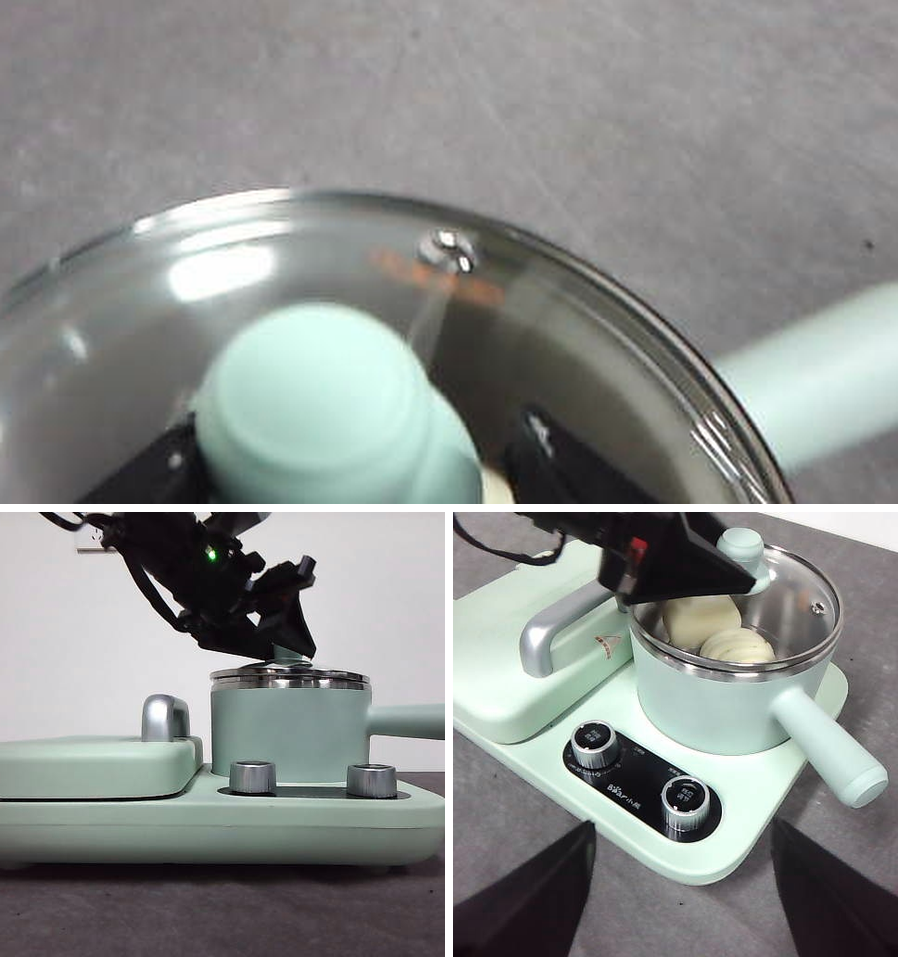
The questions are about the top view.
Prompt: Are my finger tips less than 3.5 centimetres off from the lid knob seen at (336,468)?
Response: yes

